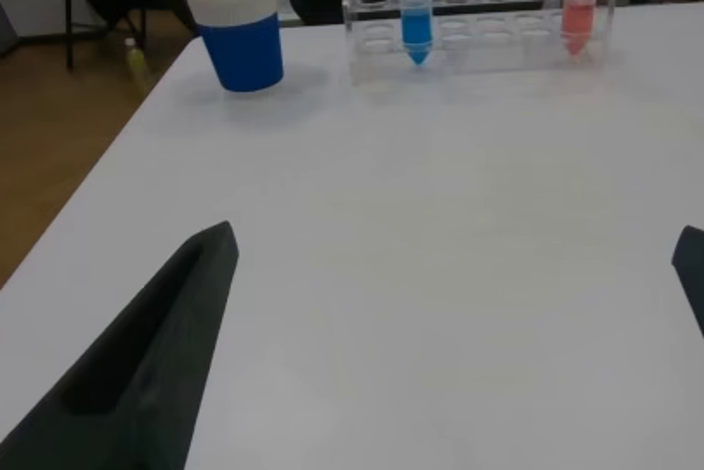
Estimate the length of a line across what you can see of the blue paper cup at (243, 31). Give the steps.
Actual span ≈ 6.3 cm
Edge pixels: (202, 35), (278, 28)
Span in pixels = √((278 − 202)² + (35 − 28)²) = 76 px
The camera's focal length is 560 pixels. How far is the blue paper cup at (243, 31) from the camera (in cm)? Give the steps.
Depth = focal length × actual span / span in pixels = 560 × 6.3 / 76 = 46.4 cm
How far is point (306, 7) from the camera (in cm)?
131.5
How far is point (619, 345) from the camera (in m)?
0.281
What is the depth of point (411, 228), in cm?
35.9
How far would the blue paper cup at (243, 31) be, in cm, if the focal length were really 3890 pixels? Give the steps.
Depth = focal length × actual span / span in pixels = 3890 × 6.3 / 76 = 322.5 cm
